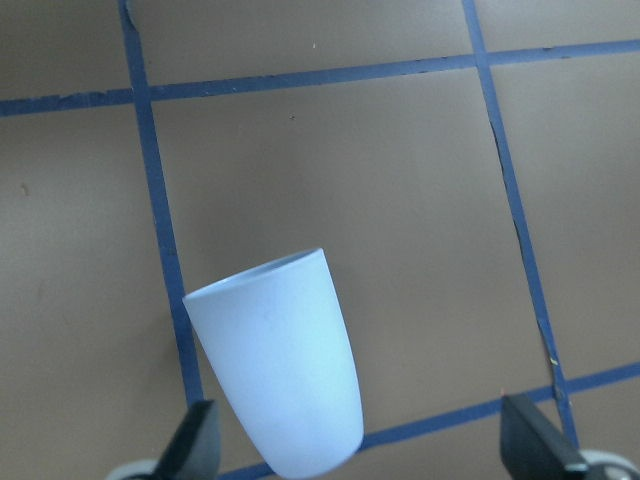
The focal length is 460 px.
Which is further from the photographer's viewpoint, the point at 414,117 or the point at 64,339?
the point at 414,117

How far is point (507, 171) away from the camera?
33.6 cm

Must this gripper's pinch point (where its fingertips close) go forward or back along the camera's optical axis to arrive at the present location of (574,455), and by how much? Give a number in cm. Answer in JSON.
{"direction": "back", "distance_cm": 5.0}

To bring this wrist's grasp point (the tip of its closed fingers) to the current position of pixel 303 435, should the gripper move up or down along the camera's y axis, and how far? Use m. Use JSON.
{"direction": "down", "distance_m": 0.038}

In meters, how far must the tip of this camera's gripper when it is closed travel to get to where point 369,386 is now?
0.144

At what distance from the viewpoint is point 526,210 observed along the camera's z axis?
0.336m

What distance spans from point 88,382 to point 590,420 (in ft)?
1.094

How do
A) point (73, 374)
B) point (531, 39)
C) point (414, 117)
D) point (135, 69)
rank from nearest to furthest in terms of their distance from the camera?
point (73, 374) → point (135, 69) → point (414, 117) → point (531, 39)

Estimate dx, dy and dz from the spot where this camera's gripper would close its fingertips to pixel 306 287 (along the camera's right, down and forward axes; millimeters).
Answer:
(-19, -36, 63)

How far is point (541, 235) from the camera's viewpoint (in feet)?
1.101

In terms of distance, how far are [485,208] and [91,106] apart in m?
0.268

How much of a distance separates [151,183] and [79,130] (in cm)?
5.3

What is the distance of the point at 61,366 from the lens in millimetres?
265

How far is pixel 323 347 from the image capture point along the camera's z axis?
227mm

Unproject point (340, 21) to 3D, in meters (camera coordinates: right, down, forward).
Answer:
(0.013, -0.154, 0.323)

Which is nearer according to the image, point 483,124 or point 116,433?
point 116,433

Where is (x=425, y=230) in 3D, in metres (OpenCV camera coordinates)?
(0.072, -0.008, 0.318)

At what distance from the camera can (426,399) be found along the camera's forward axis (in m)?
0.305

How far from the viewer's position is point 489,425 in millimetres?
312

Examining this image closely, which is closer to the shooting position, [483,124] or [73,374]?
[73,374]

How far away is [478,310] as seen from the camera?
0.320 metres

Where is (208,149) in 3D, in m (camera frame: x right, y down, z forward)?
(-0.072, -0.059, 0.295)

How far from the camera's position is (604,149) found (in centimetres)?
35.4

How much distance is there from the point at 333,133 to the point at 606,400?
0.272 meters

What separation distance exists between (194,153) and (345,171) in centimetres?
9.9

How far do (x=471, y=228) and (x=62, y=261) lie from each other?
0.263 meters

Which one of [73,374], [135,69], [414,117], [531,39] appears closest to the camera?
[73,374]
